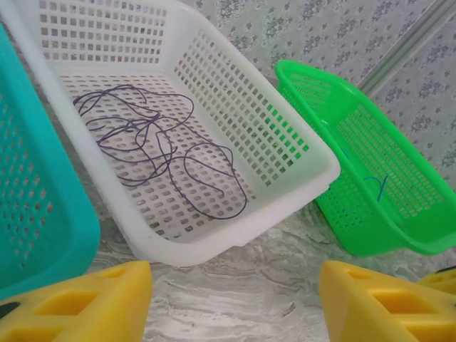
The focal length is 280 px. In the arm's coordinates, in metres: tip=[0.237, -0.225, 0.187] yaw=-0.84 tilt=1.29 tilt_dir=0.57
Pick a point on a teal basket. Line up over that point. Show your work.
Teal basket: at (50, 228)
Spot straight below the gripper: below the image
Gap right in the image ≈ -0.073 m
Gap up in the image ≈ 0.051 m
Image right, in the arm's axes = (cos(yaw), sin(yaw)) = (cos(-0.84), sin(-0.84)) = (0.667, -0.745)
Image up, in the arm's axes = (-sin(yaw), cos(yaw)) = (0.745, 0.667)
Move = gap right · image right + gap up · image up = -0.073 · (0.667, -0.745) + 0.051 · (0.745, 0.667) = (-0.011, 0.088) m
New position = tip + move = (0.237, -0.225) + (-0.011, 0.088) = (0.226, -0.137) m
Distance to move = √((-0.011)² + 0.088²) = 0.089 m
Lined up already (within 0.02 m)? 0.089 ≥ 0.02, so no
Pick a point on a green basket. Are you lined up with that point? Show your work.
Green basket: at (375, 215)
Spot straight below the gripper: below the image
Gap right in the image ≈ 0.228 m
Gap up in the image ≈ 0.157 m
Image right, in the arm's axes = (cos(yaw), sin(yaw)) = (cos(-0.84), sin(-0.84)) = (0.667, -0.745)
Image up, in the arm's axes = (-sin(yaw), cos(yaw)) = (0.745, 0.667)
Move = gap right · image right + gap up · image up = 0.228 · (0.667, -0.745) + 0.157 · (0.745, 0.667) = (0.269, -0.065) m
New position = tip + move = (0.237, -0.225) + (0.269, -0.065) = (0.506, -0.290) m
Distance to move = √(0.269² + (-0.065)²) = 0.277 m
Lined up (within 0.02 m)? 0.277 ≥ 0.02, so no
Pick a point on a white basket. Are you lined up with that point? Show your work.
White basket: at (98, 44)
Spot straight below the gripper: below the image
Gap right in the image ≈ -0.137 m
Gap up in the image ≈ 0.335 m
Image right, in the arm's axes = (cos(yaw), sin(yaw)) = (cos(-0.84), sin(-0.84)) = (0.667, -0.745)
Image up, in the arm's axes = (-sin(yaw), cos(yaw)) = (0.745, 0.667)
Move = gap right · image right + gap up · image up = -0.137 · (0.667, -0.745) + 0.335 · (0.745, 0.667) = (0.158, 0.326) m
New position = tip + move = (0.237, -0.225) + (0.158, 0.326) = (0.395, 0.101) m
Distance to move = √(0.158² + 0.326²) = 0.362 m
Lined up (within 0.02 m)? 0.362 ≥ 0.02, so no
